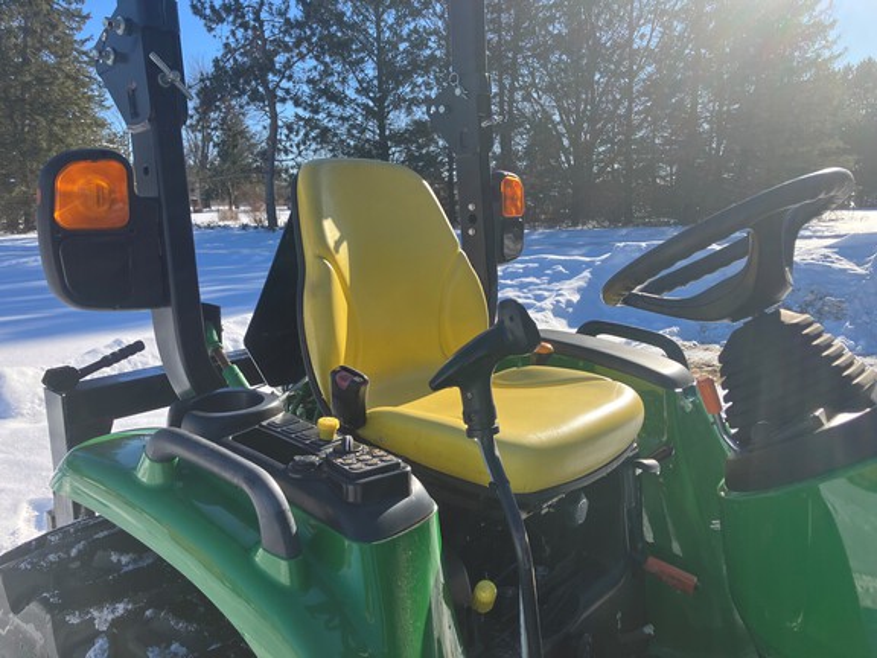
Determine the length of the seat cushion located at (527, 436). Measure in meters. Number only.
0.45
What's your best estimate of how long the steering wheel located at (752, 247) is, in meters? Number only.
0.37
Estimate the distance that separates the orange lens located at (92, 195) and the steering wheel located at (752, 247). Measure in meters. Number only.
0.93
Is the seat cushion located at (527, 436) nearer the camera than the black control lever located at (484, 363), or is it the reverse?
black control lever
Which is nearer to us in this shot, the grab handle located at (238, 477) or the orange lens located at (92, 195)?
grab handle
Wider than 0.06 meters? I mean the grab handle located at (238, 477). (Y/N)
N
